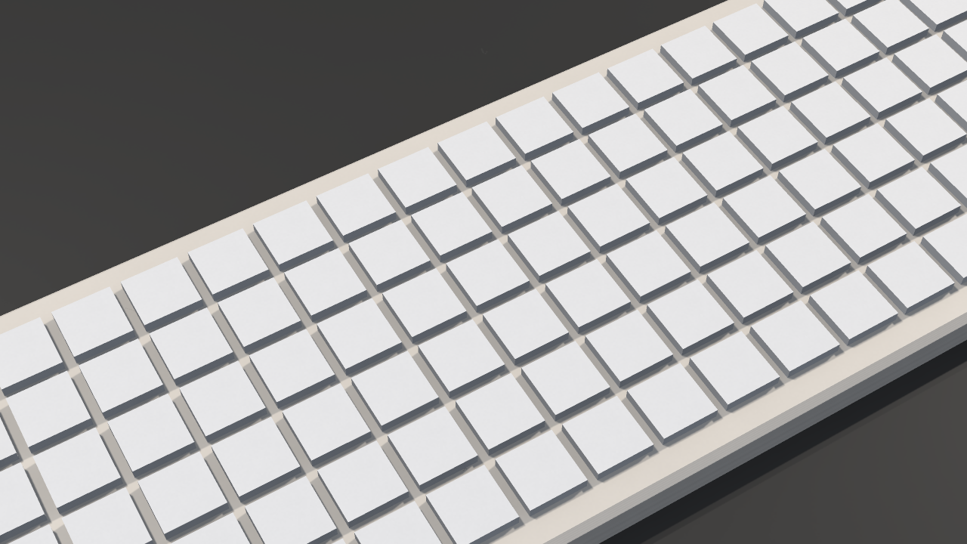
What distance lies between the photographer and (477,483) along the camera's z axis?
0.350 m

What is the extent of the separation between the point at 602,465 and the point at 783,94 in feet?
0.443

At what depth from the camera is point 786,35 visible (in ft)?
1.443

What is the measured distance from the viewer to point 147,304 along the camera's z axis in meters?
0.381

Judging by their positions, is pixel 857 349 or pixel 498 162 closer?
pixel 857 349

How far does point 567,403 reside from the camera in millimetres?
363

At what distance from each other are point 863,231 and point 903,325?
0.029 metres

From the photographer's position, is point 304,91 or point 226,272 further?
point 304,91

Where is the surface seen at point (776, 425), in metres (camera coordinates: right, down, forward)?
(0.072, 0.038, 0.364)

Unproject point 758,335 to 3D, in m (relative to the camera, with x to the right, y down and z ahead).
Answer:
(0.070, 0.016, 0.375)

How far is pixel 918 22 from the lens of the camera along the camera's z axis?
1.453 ft

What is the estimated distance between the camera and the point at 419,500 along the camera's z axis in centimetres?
35.0

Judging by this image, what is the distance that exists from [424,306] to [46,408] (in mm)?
97

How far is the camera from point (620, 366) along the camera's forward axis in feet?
1.212

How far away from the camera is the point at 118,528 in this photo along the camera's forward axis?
13.49 inches

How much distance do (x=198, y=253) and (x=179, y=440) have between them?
5.7 centimetres

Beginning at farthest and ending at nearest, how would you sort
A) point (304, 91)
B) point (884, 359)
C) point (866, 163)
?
point (304, 91)
point (866, 163)
point (884, 359)
